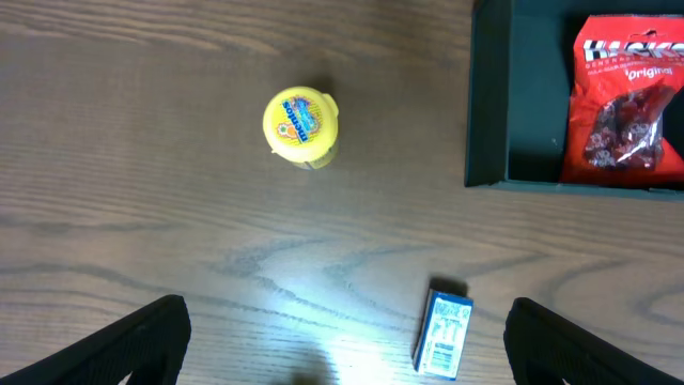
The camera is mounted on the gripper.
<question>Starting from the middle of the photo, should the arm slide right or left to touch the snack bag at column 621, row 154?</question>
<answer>right</answer>
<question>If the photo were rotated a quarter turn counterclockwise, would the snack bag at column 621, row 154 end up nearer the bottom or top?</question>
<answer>top</answer>
